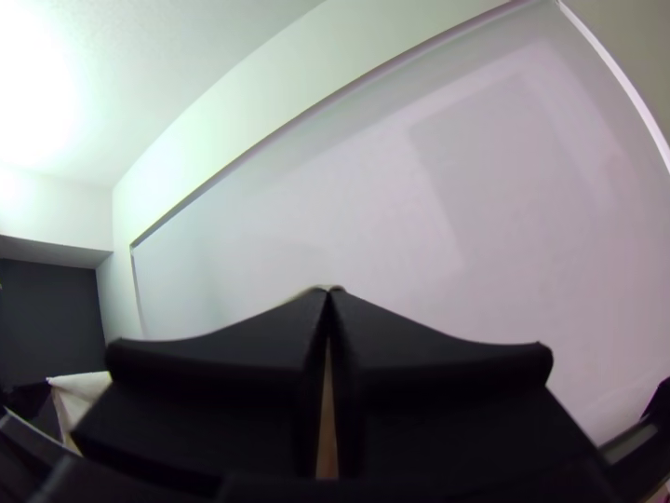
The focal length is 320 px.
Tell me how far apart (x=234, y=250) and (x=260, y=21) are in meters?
0.73

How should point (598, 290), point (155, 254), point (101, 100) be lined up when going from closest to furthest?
point (598, 290), point (101, 100), point (155, 254)

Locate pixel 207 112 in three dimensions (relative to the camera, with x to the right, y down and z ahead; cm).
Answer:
(-46.7, -49.5, 101.4)

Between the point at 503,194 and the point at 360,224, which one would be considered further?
the point at 360,224

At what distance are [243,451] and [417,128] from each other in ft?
2.52

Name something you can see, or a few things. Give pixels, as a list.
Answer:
- shirt (80, 389)

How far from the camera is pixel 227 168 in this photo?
3.202 feet

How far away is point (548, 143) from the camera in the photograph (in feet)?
1.85

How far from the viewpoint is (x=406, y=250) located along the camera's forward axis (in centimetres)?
71.7

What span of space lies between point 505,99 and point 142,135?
1309 mm

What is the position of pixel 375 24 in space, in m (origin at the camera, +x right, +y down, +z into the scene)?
(0.117, -0.627, 0.724)

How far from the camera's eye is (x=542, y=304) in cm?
57.6

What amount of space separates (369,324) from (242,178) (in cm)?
95.4

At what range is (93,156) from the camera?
107.8 cm

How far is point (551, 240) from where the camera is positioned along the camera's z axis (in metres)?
0.57

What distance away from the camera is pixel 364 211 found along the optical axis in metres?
0.76

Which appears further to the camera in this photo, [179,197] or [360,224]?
[179,197]

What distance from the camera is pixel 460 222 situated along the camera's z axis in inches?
26.03
